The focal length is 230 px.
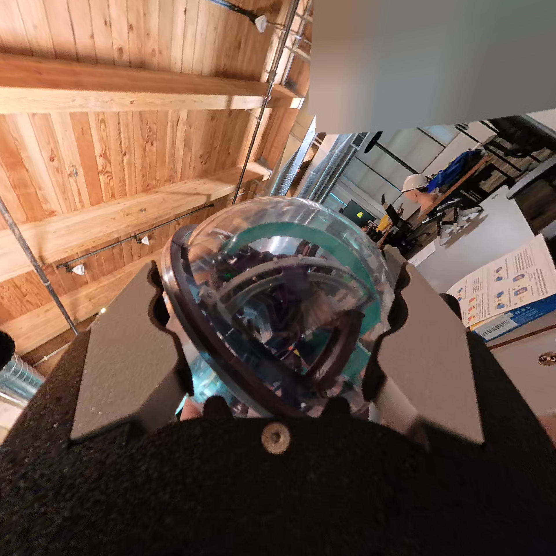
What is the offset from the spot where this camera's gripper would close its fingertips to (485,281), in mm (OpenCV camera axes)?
(648, 27, 575)

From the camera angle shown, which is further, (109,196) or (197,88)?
(109,196)

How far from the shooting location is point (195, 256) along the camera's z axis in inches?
4.73

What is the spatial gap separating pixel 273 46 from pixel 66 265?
3675 mm

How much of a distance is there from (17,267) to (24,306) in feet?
3.800

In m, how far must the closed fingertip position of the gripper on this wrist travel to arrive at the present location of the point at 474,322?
0.744

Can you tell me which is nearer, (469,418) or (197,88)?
(469,418)

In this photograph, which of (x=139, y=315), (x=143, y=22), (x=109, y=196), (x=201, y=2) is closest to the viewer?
(x=139, y=315)

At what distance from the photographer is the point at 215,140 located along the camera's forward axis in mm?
3279

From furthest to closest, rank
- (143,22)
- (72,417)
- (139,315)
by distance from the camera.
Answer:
1. (143,22)
2. (139,315)
3. (72,417)

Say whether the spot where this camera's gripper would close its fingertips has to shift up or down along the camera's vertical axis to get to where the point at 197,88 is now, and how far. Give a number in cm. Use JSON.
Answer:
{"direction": "up", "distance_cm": 180.3}

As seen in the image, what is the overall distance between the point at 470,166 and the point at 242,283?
297.0 centimetres

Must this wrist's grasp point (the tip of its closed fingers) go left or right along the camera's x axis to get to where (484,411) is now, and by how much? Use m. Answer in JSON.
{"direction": "right", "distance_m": 0.052}

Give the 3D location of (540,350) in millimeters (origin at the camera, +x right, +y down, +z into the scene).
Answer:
(552, 153, 490)

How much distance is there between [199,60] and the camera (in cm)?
234.5

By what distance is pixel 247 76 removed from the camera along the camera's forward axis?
116.49 inches

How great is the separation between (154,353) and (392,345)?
7.6cm

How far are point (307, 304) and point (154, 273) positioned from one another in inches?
3.07

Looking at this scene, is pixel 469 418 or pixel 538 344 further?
pixel 538 344

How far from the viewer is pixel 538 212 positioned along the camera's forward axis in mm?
2124

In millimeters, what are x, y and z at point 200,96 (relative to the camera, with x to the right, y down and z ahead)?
(-728, -1699, 2184)

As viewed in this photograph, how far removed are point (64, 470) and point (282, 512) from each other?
4.5cm

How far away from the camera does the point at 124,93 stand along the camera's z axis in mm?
1692

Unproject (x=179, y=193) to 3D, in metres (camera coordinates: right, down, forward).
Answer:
(-1.321, -1.133, 3.142)

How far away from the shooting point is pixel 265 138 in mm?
4236

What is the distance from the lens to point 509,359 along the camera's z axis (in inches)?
21.14

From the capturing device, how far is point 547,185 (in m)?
2.328
